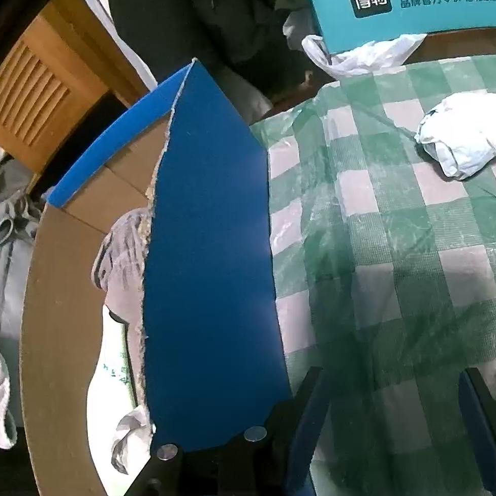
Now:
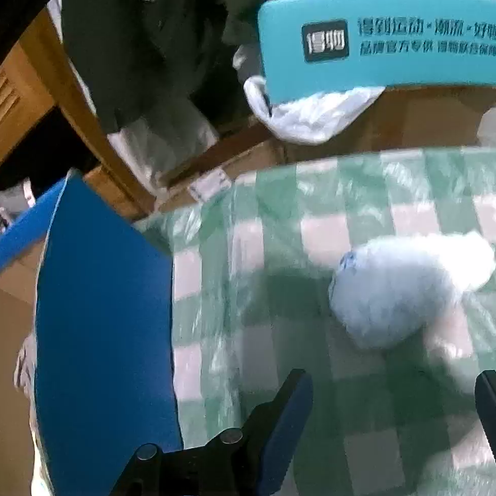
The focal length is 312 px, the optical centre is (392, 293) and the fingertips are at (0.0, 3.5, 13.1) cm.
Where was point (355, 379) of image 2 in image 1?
[444, 203]
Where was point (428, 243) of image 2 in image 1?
[491, 96]
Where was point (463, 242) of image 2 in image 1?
out of view
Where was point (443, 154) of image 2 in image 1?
[487, 58]
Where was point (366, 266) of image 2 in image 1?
[447, 110]
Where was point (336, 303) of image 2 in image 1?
[426, 137]
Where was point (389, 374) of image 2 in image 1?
[471, 199]
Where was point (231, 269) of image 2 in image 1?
[329, 138]
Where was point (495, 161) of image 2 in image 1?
out of view
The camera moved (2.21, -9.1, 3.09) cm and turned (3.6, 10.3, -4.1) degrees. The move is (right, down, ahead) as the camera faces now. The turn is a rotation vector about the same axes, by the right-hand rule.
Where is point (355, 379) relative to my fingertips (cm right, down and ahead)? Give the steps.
Match in image 1: (444, 203)
Lens distortion: small
With the camera's turn undone = (444, 203) rotated by (-3.6, -10.3, 4.1) degrees = (393, 227)
Disparity in y = 227 − 379 = -152 px
Pixels from centre = 227 − 293 = -66 px
Depth = (focal length × move down − pixels from centre × move ahead) / disparity = (312 × (-9.1) − (-66) × 3.09) / (-152) = (-2839.2 − (-203.94)) / (-152) = -2635.26 / (-152) = 17.3 cm
Right of the camera ≈ -2.1 cm
Down from the camera ≈ 5.0 cm
Offset = (right, down, depth) − fingertips = (-2.1, 5.0, 17.3) − (0.0, 3.5, 13.1) = (-2.1, 1.5, 4.2) cm
Would the fingertips close on that exact spot? no
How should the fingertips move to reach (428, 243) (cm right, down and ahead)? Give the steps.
Match in image 1: (491, 96)
Lens distortion: too large to triangulate
Estimated depth ≈ 16.0 cm
Right of the camera = (x − centre x) × depth / focal length = (428 − 392) × 16.0 / 312 = 1.8 cm
Down from the camera = (y − centre y) × depth / focal length = (243 − 293) × 16.0 / 312 = -2.6 cm
Offset = (right, down, depth) − fingertips = (1.8, -2.6, 16.0) − (0.0, 3.5, 13.1) = (1.8, -6.1, 2.9) cm
Would the fingertips close on that exact spot? no
